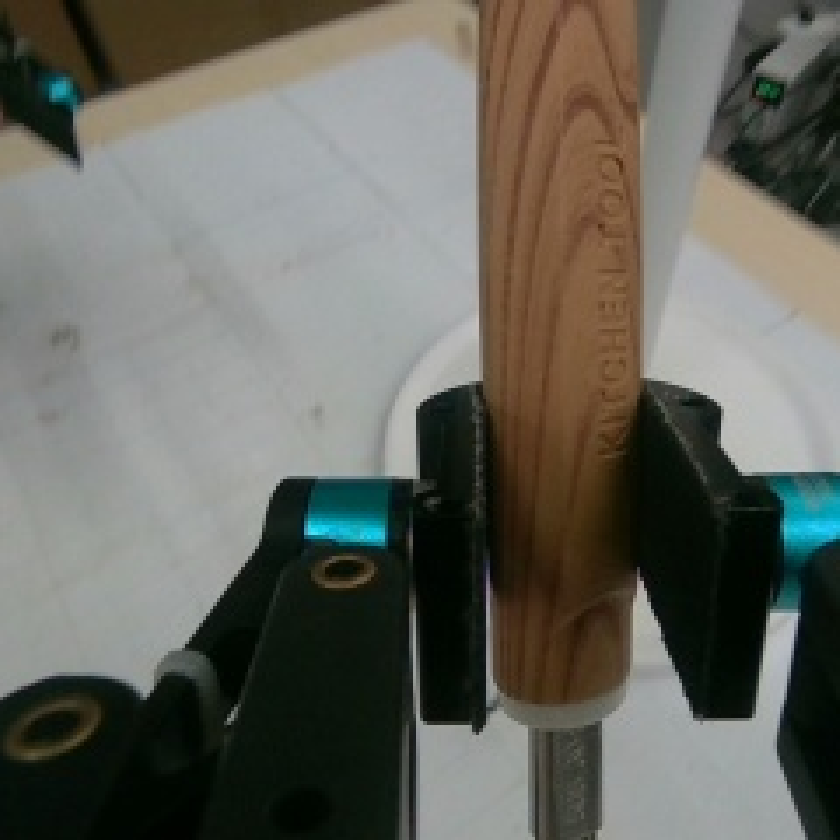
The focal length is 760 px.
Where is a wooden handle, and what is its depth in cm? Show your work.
Location: (561, 253)
Edges: (484, 363), (638, 363)
Size in pixels = 638 - 484 = 154 px
True size ≈ 2.0 cm
Depth = focal length * true size / size in pixels = 760 * 2.0 / 154 = 9.9 cm
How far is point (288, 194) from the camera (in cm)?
48.9
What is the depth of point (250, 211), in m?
0.48
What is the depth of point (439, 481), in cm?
8.3
